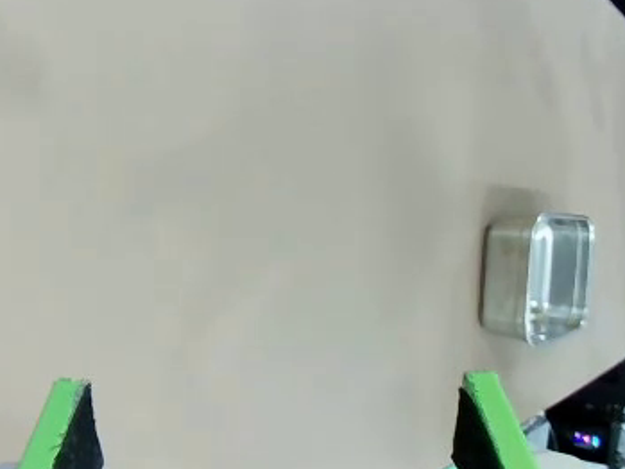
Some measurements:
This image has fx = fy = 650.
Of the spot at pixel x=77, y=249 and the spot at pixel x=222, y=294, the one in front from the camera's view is the spot at pixel x=77, y=249.
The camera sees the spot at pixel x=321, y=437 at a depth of 17.7 in.
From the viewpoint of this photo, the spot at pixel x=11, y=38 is 10.6 in away.
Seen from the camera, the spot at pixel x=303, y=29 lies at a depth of 16.2 in.
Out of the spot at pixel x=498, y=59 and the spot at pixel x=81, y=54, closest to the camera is the spot at pixel x=81, y=54.
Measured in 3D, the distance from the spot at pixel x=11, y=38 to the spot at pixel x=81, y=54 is 1.5 in.
